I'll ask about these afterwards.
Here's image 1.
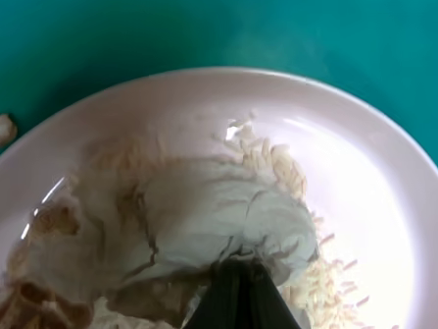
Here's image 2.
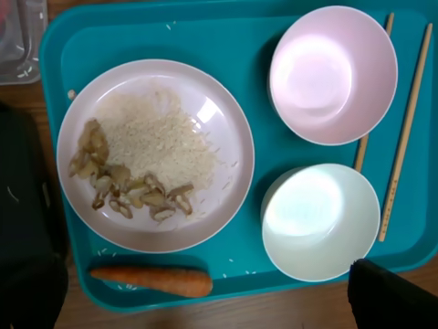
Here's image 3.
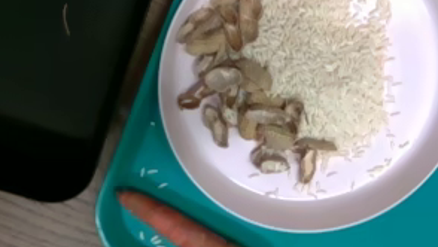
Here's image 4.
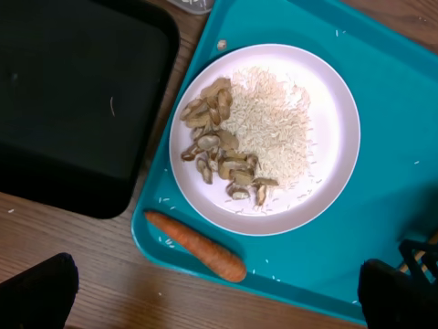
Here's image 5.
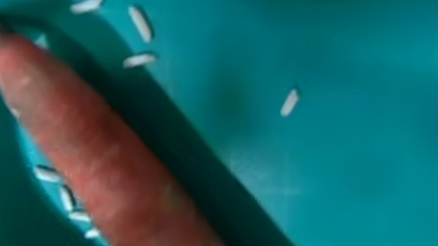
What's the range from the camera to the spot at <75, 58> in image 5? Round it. 4 inches
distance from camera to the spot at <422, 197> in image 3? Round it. 13 inches
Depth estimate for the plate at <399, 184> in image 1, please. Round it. 4 inches
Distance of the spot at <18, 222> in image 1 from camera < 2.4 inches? nope
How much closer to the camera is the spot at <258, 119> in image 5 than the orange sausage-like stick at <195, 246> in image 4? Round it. 8 inches
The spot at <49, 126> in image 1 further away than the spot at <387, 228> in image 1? nope
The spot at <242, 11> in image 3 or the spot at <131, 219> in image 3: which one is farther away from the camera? the spot at <131, 219> in image 3
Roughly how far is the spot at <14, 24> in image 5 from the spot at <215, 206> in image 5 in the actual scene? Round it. 2 inches
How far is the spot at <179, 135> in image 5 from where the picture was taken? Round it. 4 inches
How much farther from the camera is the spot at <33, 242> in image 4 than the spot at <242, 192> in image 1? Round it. 8 inches
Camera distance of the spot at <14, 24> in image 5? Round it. 4 inches
